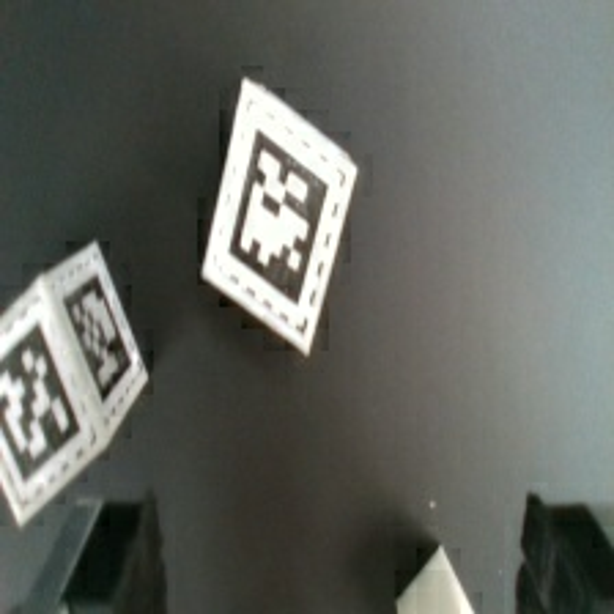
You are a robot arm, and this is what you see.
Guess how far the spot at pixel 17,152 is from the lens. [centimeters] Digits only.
13.8

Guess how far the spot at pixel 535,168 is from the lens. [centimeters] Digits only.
13.8

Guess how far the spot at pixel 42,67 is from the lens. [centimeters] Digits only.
13.5

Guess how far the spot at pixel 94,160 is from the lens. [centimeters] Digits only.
13.9

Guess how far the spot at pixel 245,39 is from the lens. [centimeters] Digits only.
13.4

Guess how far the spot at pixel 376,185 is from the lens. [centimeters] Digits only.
13.9

